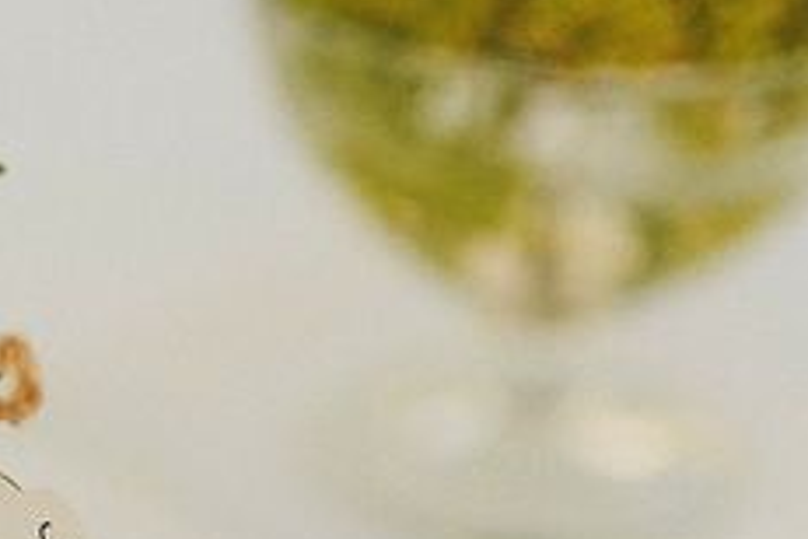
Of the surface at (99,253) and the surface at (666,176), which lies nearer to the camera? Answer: surface at (666,176)
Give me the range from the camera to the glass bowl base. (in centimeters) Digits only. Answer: 62.0
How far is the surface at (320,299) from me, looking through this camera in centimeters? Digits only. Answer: 67.5
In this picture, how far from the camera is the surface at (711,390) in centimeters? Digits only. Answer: 64.5
